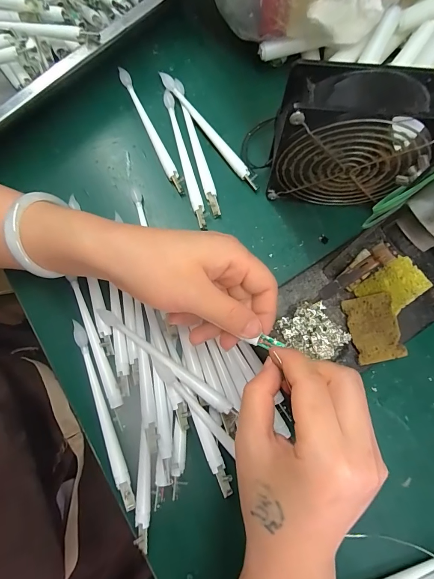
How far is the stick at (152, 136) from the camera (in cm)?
33.6
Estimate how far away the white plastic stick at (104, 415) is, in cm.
27.9
